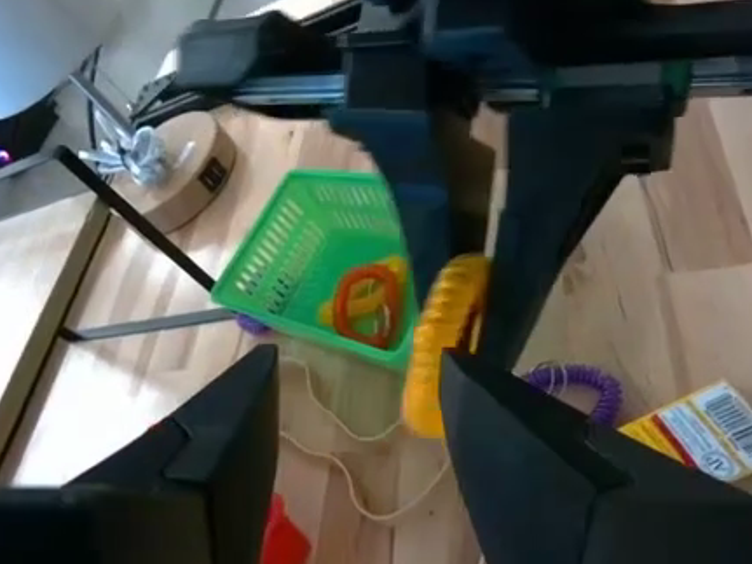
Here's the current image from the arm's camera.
If air were blown at the purple coil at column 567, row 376 from the outside inward toward the photo's middle, which way would the purple coil be pushed, left or right?
Answer: left
Camera's-eye view: which sideways move, right or left, would risk hitting the purple coil?
Answer: right
